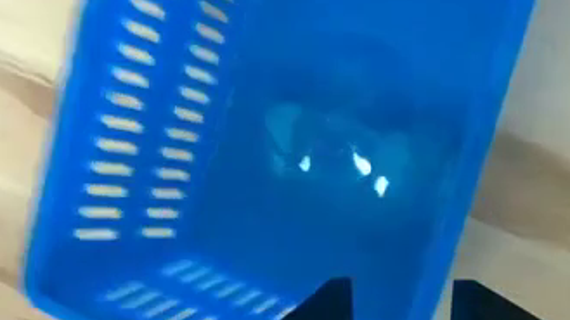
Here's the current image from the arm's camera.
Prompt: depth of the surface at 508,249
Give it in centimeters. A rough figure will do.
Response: 17 centimeters

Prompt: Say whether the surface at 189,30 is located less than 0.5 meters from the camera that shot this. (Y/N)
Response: Y

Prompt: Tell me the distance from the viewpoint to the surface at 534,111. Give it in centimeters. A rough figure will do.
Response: 17 centimeters

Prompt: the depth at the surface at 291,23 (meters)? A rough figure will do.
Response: 0.20 meters

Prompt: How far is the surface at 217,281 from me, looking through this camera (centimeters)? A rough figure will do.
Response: 20 centimeters

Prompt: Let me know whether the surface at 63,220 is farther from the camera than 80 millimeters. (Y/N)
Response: Y

